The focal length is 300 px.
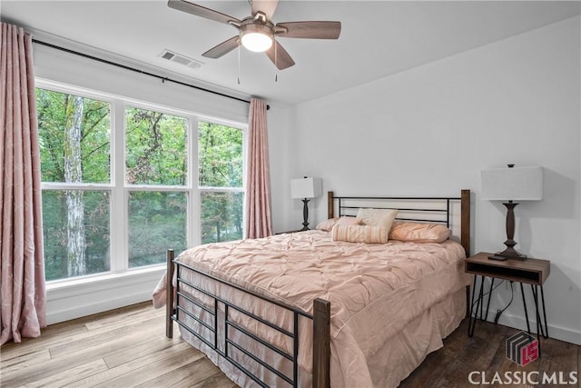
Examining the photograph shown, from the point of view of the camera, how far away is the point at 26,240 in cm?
249

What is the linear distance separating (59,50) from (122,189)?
1419 millimetres

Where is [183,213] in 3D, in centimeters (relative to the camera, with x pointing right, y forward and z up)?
(-137, 380, -26)

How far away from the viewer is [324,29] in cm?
201

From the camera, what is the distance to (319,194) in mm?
4336

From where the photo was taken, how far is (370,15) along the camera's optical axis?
234 cm

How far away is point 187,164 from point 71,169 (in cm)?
123

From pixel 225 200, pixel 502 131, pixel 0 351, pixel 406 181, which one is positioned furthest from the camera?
pixel 225 200

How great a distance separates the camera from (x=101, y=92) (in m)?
3.05

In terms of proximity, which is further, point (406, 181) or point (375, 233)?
point (406, 181)

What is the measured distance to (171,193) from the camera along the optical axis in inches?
145

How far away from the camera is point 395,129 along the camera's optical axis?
11.5 feet

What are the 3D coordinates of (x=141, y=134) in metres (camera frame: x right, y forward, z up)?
(-1.75, 3.47, 0.69)

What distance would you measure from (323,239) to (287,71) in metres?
1.95

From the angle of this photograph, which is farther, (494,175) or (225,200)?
(225,200)

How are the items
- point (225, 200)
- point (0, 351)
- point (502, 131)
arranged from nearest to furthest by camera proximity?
point (0, 351) < point (502, 131) < point (225, 200)

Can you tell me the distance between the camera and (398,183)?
3.48m

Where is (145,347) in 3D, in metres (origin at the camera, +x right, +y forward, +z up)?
(-1.13, 2.31, -1.20)

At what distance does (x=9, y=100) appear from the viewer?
8.01 feet

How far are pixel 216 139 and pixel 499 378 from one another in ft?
12.5

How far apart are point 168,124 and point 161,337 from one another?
244cm

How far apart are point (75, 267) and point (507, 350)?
396 centimetres

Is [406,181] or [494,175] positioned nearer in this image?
[494,175]
